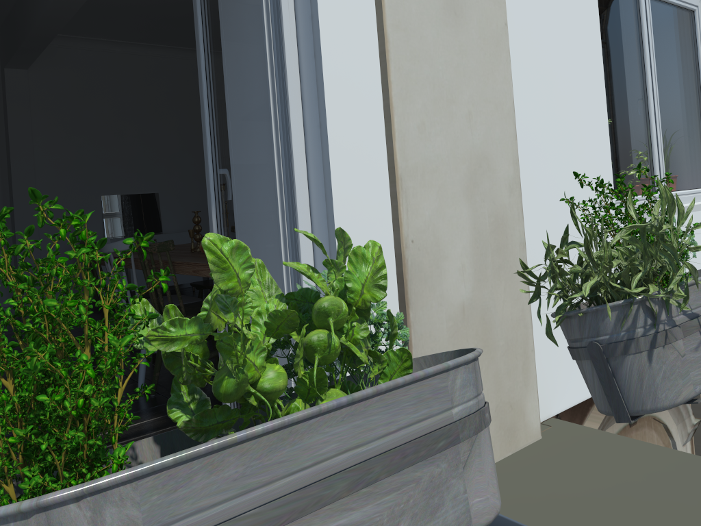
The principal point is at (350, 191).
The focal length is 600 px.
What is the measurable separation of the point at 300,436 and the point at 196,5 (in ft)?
7.15

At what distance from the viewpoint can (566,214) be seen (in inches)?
103

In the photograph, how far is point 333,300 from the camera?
0.55 m

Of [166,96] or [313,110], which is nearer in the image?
[313,110]

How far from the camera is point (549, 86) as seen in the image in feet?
8.53

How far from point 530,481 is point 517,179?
103 centimetres

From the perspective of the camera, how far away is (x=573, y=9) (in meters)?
2.76

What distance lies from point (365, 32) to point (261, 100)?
45.6 ft

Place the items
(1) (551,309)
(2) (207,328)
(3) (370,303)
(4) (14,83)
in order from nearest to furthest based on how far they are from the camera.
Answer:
(2) (207,328)
(3) (370,303)
(1) (551,309)
(4) (14,83)

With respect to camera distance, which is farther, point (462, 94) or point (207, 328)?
point (462, 94)

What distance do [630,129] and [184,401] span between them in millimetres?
3289

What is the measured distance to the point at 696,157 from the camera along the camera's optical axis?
12.6 ft

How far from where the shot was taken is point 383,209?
1.96 metres

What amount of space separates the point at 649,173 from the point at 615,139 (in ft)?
1.30

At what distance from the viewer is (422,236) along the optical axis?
1935 millimetres

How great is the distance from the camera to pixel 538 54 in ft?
8.41

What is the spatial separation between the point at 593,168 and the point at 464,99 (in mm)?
1021

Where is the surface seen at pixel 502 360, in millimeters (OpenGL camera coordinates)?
(540, -603, -2145)

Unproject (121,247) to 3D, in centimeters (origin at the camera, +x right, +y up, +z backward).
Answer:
(-124, -31, -327)

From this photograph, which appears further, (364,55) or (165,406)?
(165,406)

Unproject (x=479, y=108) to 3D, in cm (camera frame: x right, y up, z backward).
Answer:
(46, 29, -215)

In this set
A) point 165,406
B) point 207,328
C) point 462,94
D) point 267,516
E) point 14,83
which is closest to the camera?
point 267,516

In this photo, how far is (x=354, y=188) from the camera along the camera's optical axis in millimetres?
1888
